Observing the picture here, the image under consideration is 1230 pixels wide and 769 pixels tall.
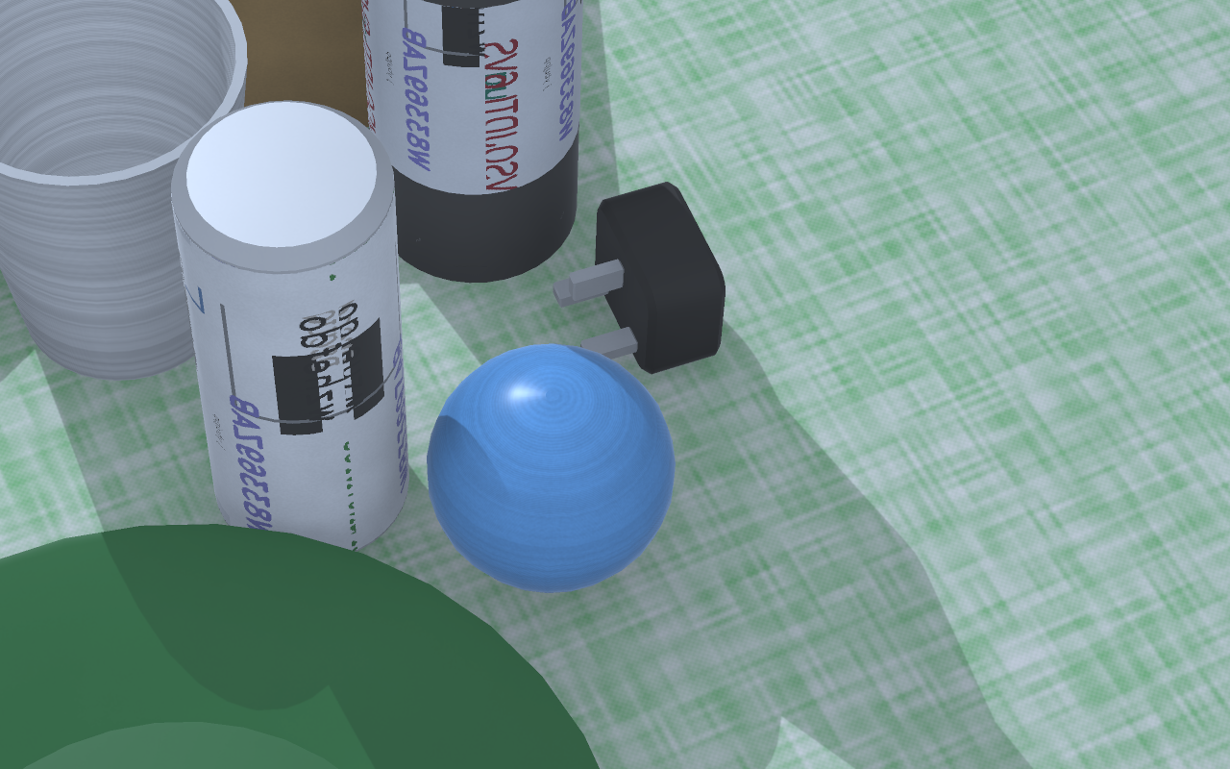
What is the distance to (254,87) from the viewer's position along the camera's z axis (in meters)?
0.855

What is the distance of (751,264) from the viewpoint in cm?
84.8

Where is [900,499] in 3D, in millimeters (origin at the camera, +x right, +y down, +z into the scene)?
(79, 32, 801)

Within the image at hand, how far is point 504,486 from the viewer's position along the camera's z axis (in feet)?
2.406

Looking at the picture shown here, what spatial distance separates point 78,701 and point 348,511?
85 millimetres

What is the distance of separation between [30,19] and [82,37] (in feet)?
0.055

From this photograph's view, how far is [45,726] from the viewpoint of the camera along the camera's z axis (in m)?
0.744

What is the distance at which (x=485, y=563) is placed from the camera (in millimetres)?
750

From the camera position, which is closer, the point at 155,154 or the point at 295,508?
the point at 295,508

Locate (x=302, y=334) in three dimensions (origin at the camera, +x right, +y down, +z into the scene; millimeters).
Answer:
(-75, -12, 697)

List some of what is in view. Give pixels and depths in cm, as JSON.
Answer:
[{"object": "ball", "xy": [551, 468], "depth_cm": 73.1}, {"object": "cup", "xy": [98, 120], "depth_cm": 81.8}]

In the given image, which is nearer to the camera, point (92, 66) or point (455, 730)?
point (455, 730)

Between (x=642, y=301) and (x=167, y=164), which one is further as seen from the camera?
(x=642, y=301)

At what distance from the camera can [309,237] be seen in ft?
2.223

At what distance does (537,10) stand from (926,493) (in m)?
0.172

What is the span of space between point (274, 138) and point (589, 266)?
170 mm

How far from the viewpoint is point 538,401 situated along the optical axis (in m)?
0.736

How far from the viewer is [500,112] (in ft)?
2.566
